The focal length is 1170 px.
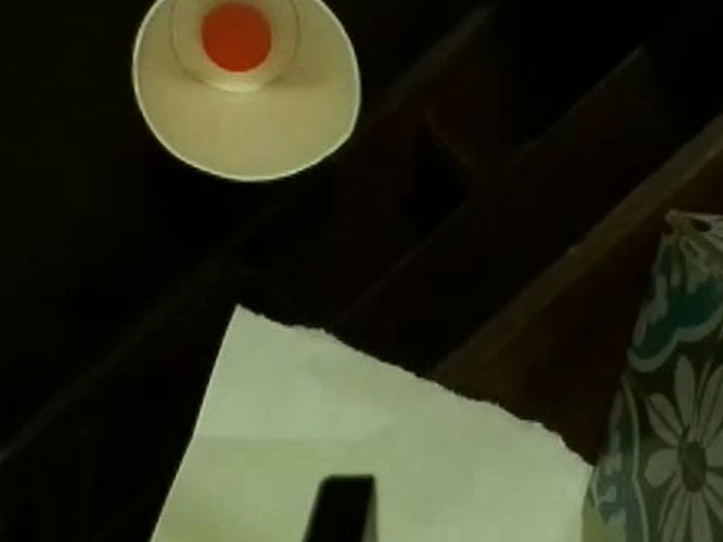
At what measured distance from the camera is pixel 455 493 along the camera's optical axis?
39.3 cm

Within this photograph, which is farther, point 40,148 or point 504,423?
point 40,148

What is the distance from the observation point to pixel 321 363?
364 millimetres

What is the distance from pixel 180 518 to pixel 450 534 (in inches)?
3.70

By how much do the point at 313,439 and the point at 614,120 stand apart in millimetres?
196

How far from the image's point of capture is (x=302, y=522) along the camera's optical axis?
14.85 inches

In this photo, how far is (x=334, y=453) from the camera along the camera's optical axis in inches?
14.70

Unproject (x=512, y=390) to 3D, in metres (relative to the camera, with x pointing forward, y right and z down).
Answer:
(0.385, 0.051, 0.040)

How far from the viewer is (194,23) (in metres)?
0.554

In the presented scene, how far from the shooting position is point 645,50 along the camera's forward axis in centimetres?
47.0

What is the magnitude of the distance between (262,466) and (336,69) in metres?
0.206

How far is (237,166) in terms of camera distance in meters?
0.499

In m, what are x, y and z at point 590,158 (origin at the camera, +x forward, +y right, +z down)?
(0.478, 0.095, -0.046)

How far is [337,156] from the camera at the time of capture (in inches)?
23.98

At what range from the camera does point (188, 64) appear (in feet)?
1.836

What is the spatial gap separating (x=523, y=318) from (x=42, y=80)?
0.308 meters

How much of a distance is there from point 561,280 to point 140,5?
0.292 metres

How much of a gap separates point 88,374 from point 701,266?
38.9 centimetres

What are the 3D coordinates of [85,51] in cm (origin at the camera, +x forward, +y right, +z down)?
(57.9, -12.9, -10.2)

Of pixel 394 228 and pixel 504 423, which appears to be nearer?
pixel 504 423
